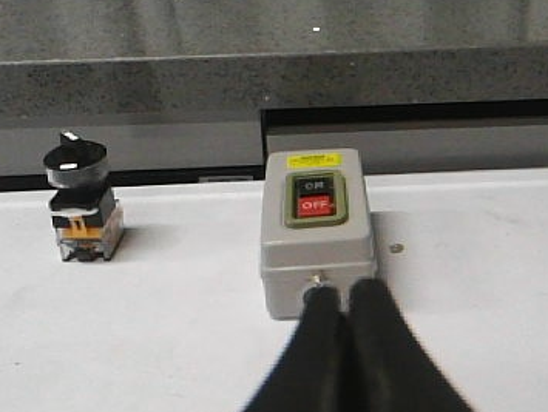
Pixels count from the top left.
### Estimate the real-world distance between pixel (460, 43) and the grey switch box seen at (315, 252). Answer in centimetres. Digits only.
19.3

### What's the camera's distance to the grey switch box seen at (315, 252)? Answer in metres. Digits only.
0.384

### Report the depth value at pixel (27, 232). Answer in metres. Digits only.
0.504

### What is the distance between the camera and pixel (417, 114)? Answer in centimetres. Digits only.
52.7

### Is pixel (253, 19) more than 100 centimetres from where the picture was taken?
no

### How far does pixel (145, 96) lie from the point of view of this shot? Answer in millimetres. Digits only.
507

